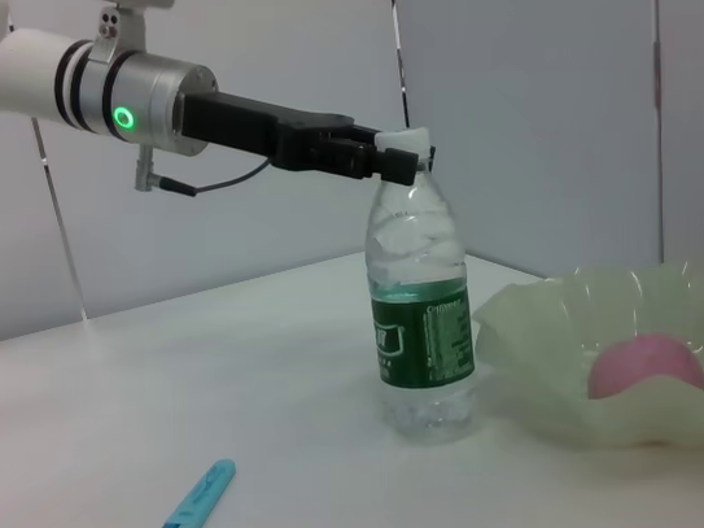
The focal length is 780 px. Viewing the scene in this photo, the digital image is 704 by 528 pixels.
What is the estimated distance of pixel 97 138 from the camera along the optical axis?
79.4cm

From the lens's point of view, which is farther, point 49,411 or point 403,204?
point 49,411

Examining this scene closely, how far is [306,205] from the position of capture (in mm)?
903

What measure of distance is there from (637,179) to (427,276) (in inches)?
9.32

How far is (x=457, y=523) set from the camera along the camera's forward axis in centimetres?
39.3

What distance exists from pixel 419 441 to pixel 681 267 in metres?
0.233

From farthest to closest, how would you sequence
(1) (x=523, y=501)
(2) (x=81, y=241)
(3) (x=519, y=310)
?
(2) (x=81, y=241)
(3) (x=519, y=310)
(1) (x=523, y=501)

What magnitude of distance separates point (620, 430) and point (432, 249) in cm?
14.7

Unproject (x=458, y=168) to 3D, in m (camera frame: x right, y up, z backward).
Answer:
(0.116, 0.105, -0.855)

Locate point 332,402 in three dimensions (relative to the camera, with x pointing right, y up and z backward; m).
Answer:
(-0.014, -0.097, -0.548)

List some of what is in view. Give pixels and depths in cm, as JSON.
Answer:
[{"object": "bottle", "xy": [420, 315], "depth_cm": 47.5}]

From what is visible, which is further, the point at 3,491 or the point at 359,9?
the point at 359,9

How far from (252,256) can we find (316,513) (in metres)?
0.498

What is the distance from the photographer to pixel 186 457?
0.501m

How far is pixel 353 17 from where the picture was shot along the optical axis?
88.1cm

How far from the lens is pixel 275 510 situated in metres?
0.428

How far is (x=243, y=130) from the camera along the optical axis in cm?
45.9

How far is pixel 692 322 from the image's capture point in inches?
21.12
